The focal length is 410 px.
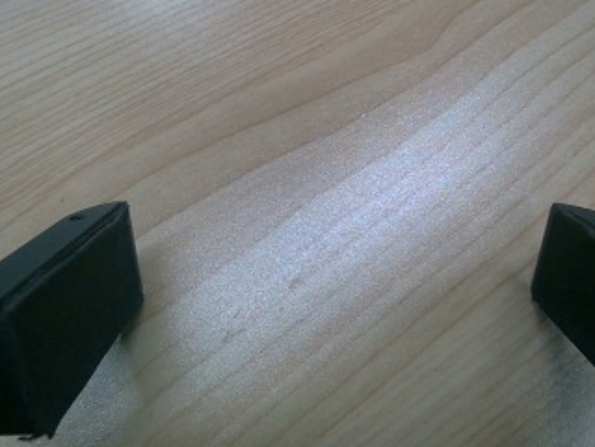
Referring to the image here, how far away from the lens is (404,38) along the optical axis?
127mm

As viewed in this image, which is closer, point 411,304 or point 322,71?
point 411,304

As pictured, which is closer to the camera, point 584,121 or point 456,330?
point 456,330

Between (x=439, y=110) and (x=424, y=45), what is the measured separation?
0.083 feet

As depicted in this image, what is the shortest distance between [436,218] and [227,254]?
54 millimetres

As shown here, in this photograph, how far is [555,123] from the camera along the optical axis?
114mm

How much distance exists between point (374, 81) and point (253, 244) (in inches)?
2.44

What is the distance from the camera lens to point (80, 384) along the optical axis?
0.069m

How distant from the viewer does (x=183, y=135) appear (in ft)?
0.376

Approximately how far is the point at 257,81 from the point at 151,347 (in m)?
0.079

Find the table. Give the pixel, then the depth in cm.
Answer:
[307, 120], 11.6 cm

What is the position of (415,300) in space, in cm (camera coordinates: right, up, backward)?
(2.8, -1.8, -9.6)

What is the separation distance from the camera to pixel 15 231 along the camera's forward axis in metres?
0.105

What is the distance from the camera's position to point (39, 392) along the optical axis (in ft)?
0.195

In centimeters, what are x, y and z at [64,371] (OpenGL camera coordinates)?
(-3.7, -2.3, -6.5)

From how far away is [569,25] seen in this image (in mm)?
128

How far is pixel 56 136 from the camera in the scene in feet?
0.378

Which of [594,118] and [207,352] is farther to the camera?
[594,118]
